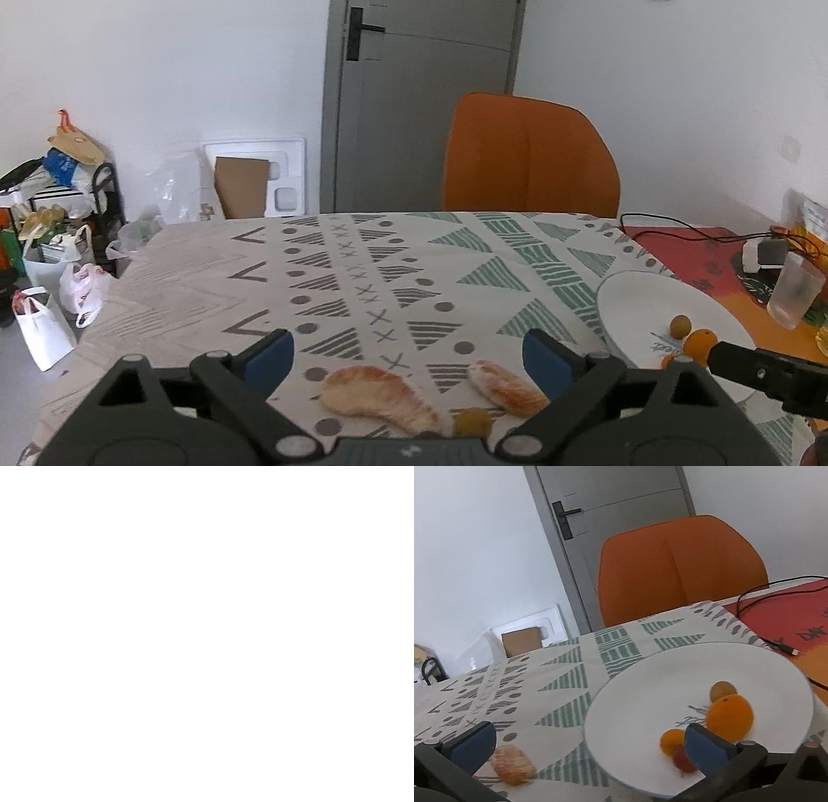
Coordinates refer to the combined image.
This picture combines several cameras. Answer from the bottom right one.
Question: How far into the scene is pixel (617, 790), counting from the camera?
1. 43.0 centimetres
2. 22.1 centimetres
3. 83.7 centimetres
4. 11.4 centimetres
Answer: 2

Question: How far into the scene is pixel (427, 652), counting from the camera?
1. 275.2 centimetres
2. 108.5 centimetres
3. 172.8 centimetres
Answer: 3

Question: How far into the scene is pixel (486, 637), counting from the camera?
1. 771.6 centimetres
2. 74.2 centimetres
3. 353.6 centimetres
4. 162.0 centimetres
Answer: 4

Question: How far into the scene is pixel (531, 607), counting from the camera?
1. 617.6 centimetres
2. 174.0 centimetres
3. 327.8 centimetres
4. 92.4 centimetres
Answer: 2

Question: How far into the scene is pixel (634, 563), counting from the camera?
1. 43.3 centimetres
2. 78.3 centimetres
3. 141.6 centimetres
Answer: 2

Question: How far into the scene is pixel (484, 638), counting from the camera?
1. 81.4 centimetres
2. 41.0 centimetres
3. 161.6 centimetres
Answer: 3

